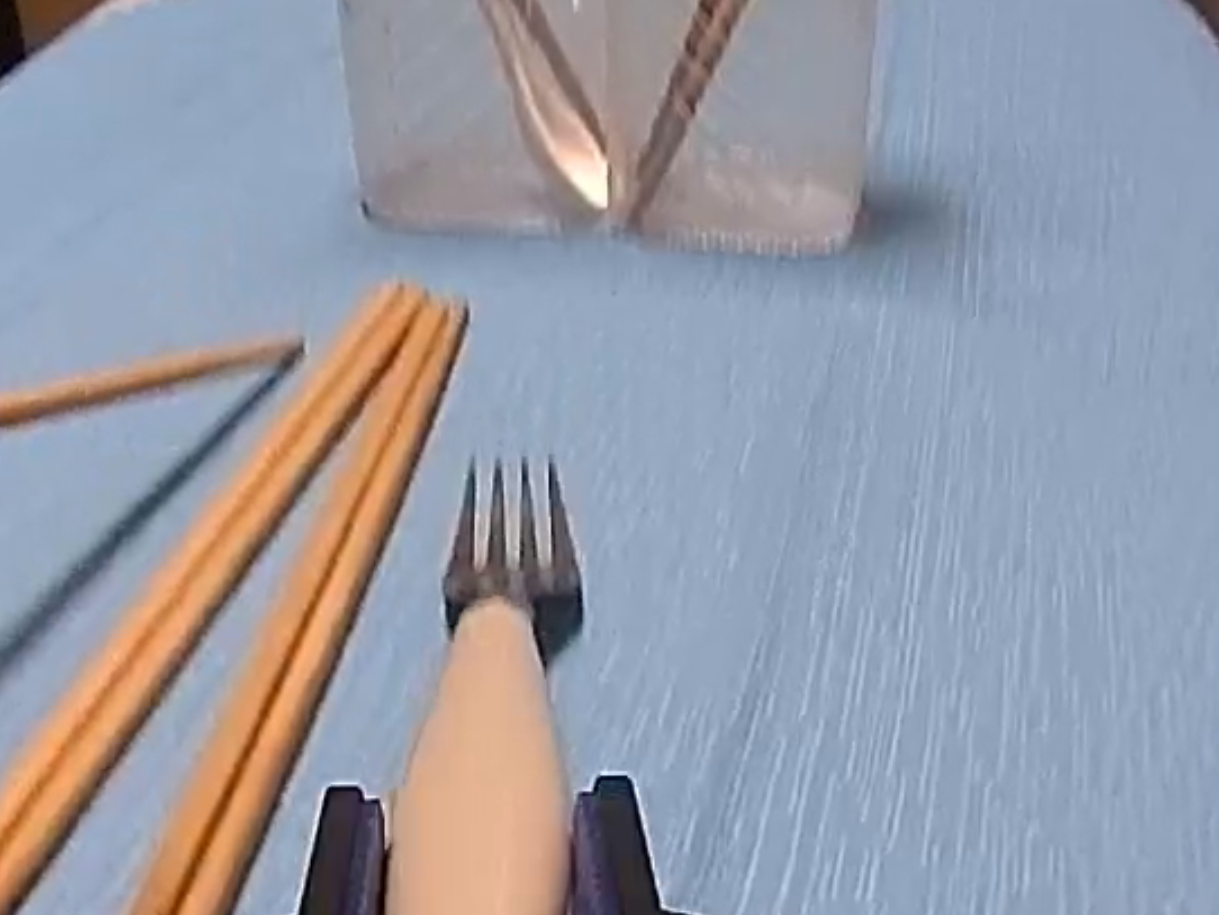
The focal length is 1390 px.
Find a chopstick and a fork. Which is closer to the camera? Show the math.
Chopstick: pixel (82, 734), depth: about 22.8 cm
Fork: pixel (480, 826), depth: about 12.3 cm
Compare the depths: 12.3 < 22.8
Closer to the camera: fork
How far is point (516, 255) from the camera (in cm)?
36.7
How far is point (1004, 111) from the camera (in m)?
0.43
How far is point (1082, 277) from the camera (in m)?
0.34
